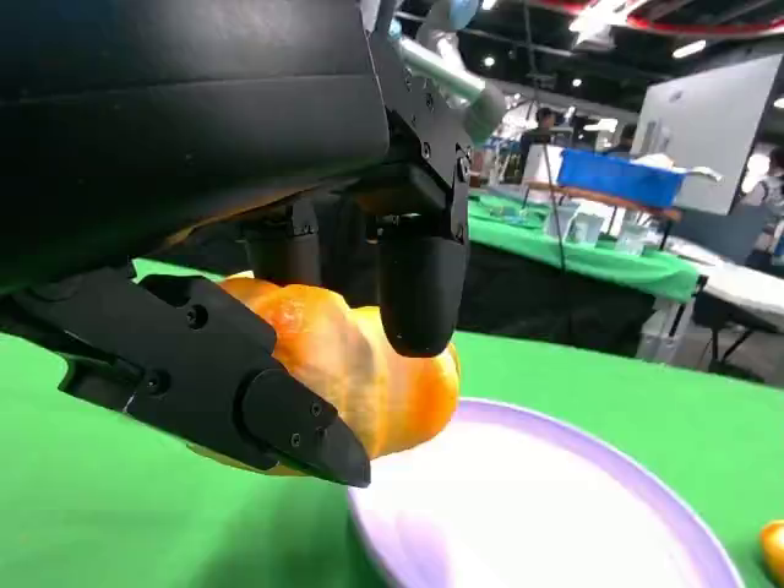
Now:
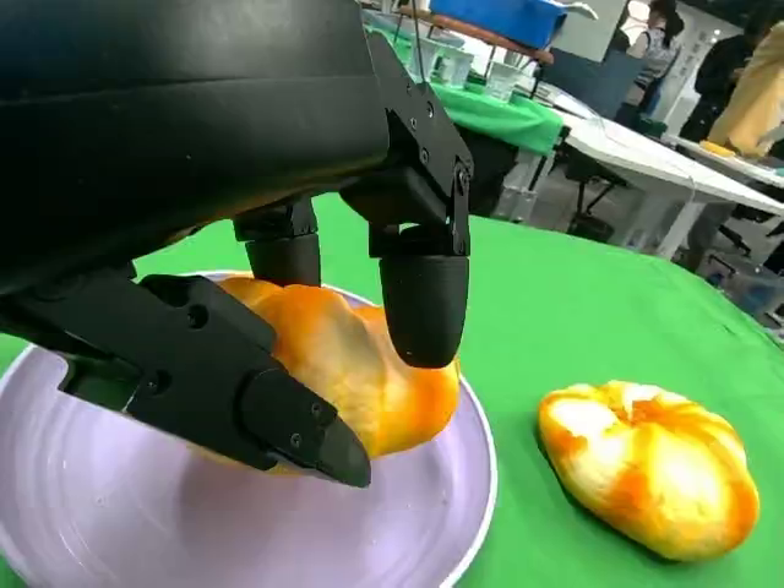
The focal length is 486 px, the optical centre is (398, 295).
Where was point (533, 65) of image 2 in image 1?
[654, 220]
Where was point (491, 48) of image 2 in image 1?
[618, 210]
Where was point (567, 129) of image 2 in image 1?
[704, 278]
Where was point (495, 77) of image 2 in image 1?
[626, 235]
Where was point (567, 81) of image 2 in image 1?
[691, 233]
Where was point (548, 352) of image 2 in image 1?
[744, 488]
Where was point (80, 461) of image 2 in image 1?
[390, 532]
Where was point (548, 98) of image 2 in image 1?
[673, 248]
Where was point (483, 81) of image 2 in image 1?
[614, 239]
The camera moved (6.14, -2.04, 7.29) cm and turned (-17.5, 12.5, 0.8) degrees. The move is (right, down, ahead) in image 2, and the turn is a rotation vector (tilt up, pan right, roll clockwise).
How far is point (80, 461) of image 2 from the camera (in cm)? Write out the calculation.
In image 1: (390, 532)
Lens distortion: small
Without the rotation = (390, 532) rotated by (17.5, -12.5, -0.8) degrees = (289, 372)
Shift in x = 289 - 80 = 209 px
Pixels from centre = 289 - 398 = -109 px
Depth = (focal length · move right - pixels from centre · move ahead) / shift = (486 · 6.14 - (-109) · 7.29) / 209 = (2984.04 - (-794.61)) / 209 = 3778.65 / 209 = 18.1 cm
